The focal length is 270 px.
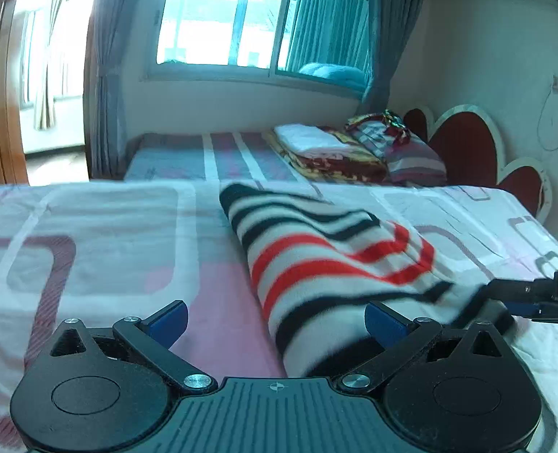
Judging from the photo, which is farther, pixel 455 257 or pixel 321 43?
pixel 321 43

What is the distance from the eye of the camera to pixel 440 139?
1.611 m

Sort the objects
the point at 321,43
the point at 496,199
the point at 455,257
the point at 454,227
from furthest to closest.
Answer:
the point at 321,43, the point at 496,199, the point at 454,227, the point at 455,257

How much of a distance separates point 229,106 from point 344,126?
894 mm

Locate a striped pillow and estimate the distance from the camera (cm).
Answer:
(403, 155), 138.9 cm

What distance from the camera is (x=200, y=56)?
59.27 inches

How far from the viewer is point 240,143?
158.2 cm

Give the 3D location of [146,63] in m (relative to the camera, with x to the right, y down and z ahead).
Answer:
(-0.815, -1.026, 1.300)

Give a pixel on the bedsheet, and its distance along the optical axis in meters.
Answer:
(95, 241), 0.253 meters

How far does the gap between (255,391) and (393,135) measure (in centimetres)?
166.7

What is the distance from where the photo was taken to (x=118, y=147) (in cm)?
139.7

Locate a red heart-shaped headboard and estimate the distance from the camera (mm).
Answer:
(469,147), 1388 mm

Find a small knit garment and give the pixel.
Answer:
[323, 262]

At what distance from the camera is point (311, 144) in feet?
4.245

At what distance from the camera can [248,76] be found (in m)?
1.591

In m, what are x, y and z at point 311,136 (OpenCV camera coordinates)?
(0.176, -0.486, 1.386)

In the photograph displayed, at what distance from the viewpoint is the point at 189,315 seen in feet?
0.688

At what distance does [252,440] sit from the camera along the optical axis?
46 millimetres

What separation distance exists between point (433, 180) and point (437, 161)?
0.422 feet

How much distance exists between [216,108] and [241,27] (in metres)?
0.627

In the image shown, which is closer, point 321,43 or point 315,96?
point 315,96
